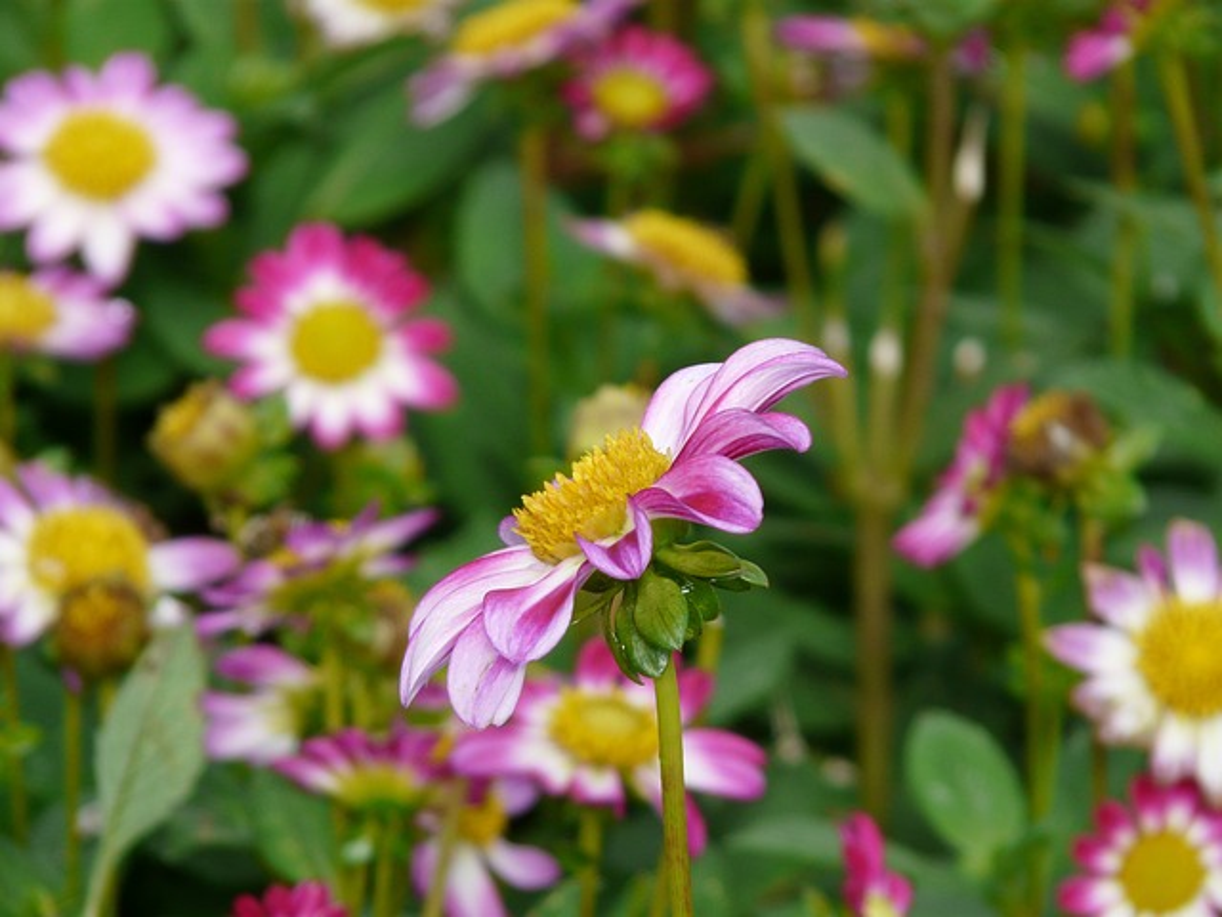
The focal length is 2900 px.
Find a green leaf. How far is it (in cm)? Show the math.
Pixel: (965, 788)
Edges: (927, 713), (997, 851)
Size in pixels = sqrt((997 - 927)**2 + (851 - 713)**2) = 155 px
Real size ~ 2.6 cm
Depth = focal length * real size / size in pixels = 2900 * 2.6 / 155 = 48.6 cm
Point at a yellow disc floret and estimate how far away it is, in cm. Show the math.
Pixel: (590, 495)
Edges: (529, 545), (653, 447)
Size in pixels = sqrt((653 - 529)**2 + (545 - 447)**2) = 158 px
Real size ~ 1.8 cm
Depth = focal length * real size / size in pixels = 2900 * 1.8 / 158 = 33.0 cm
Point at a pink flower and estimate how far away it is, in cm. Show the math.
Pixel: (608, 522)
Edges: (405, 698), (810, 346)
Size in pixels = sqrt((810 - 405)**2 + (698 - 346)**2) = 537 px
Real size ~ 6.0 cm
Depth = focal length * real size / size in pixels = 2900 * 6.0 / 537 = 32.4 cm
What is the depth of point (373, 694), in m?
0.452
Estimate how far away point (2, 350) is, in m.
0.582
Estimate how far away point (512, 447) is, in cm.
66.4
